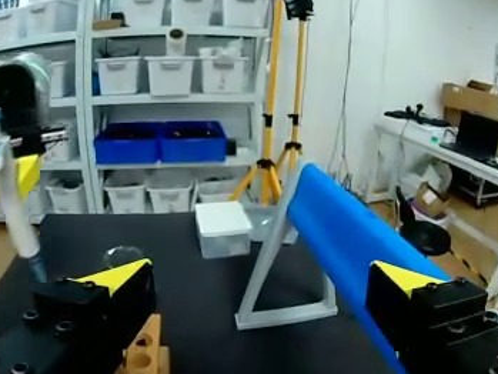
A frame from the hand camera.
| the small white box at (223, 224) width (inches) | 4.1 |
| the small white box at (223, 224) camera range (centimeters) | 59.7 |
